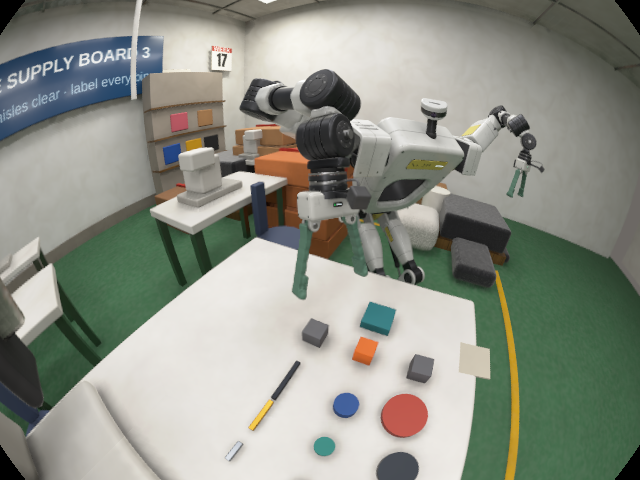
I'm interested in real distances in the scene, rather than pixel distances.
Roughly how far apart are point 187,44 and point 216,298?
478.7 centimetres

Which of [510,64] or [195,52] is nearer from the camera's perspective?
[510,64]

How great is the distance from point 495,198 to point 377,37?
3.51 m

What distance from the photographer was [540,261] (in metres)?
2.06

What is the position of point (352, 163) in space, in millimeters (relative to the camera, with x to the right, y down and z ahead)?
(111, -261, 746)

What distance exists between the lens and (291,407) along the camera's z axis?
1.250 ft

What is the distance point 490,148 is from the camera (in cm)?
287.5

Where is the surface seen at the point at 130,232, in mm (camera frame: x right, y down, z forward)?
(-2676, -106, 2458)

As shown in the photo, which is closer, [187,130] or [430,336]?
[430,336]

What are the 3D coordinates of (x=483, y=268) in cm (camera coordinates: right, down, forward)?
(148.7, 25.9, 170.4)

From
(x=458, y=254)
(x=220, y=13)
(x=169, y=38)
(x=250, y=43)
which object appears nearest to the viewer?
(x=458, y=254)

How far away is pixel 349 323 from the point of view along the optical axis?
0.58 meters

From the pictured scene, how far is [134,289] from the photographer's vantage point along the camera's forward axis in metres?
1.58

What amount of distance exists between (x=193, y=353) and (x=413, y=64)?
4381mm

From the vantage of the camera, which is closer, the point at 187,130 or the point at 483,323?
the point at 483,323

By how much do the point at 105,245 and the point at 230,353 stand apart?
3.19 metres

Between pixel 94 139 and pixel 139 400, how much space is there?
3809 mm

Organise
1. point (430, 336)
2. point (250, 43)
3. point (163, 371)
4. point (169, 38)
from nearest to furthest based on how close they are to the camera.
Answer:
point (163, 371) → point (430, 336) → point (169, 38) → point (250, 43)

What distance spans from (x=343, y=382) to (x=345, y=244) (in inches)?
76.26

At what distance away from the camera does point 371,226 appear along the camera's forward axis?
3.907ft

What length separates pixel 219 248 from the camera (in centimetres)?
221.5

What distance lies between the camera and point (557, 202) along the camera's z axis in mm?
2524

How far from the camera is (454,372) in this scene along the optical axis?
42.9 cm
